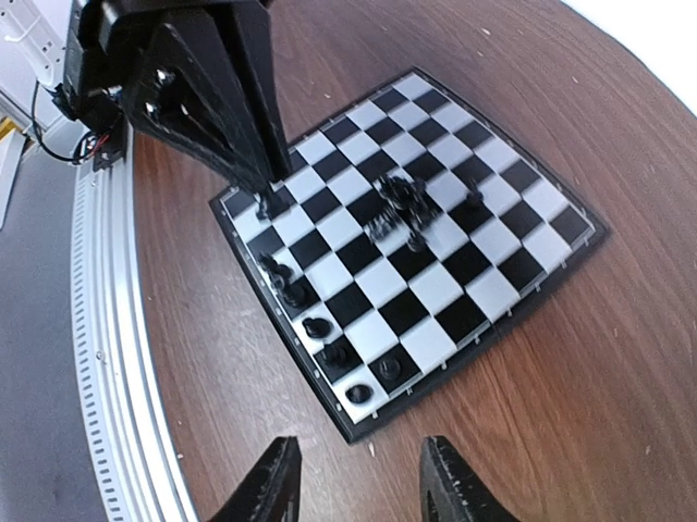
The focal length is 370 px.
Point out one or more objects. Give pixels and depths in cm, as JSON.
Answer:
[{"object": "board", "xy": [512, 250], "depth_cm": 28.3}]

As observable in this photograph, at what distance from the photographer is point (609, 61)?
1.167 feet

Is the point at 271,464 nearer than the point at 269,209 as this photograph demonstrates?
Yes

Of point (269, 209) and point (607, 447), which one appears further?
point (269, 209)

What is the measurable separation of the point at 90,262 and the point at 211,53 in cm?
42.1

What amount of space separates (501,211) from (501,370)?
132mm

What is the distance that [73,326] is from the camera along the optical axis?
1.217ft

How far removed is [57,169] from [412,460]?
28.72 inches

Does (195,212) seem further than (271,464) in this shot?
Yes

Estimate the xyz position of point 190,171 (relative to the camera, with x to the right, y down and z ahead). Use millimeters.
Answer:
(-203, -108, 420)

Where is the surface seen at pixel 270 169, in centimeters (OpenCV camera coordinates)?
(-3.5, -3.7, 14.9)

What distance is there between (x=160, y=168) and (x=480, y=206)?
1.306 ft

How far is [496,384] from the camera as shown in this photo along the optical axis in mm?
262

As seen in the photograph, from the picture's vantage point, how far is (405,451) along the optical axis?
25.8 centimetres

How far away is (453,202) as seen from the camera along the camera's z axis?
1.015ft

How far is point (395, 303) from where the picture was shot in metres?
0.288

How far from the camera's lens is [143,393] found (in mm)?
321

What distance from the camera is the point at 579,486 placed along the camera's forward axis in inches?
8.41
